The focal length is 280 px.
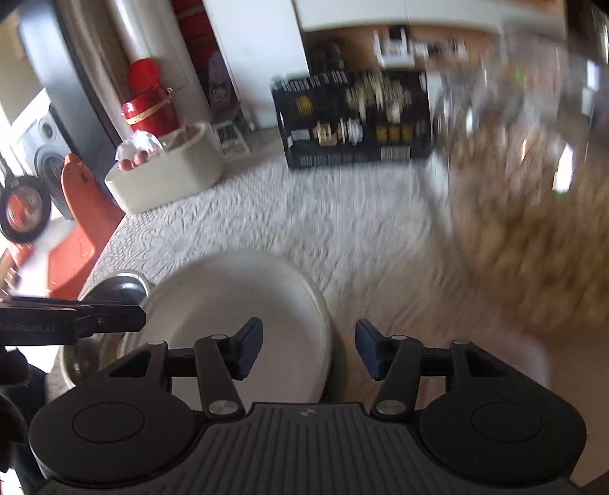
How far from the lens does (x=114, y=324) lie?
0.586ft

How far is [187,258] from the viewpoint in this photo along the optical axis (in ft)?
1.273

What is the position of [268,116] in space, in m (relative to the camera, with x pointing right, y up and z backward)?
(-0.230, 0.835, -1.540)

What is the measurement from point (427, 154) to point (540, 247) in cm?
29.2

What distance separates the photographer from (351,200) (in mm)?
387

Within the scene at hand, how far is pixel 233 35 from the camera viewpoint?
3.756 feet

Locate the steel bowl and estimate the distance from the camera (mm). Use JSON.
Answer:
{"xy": [114, 289], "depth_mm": 305}

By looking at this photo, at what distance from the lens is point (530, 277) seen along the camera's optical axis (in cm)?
15.5

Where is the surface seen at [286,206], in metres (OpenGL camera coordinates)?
(-0.030, 0.073, -0.411)

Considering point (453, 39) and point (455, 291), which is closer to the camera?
point (455, 291)

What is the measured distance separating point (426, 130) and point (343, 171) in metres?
0.149

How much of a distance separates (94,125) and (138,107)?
0.352 metres

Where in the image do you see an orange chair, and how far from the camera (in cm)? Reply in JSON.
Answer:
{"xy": [84, 224], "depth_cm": 60.2}

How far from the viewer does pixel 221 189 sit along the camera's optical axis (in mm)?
486

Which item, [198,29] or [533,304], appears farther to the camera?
[198,29]

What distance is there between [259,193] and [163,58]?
134.2 cm

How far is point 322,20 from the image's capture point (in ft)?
3.580

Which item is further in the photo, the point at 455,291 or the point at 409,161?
the point at 409,161

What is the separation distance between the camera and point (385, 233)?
1.097ft
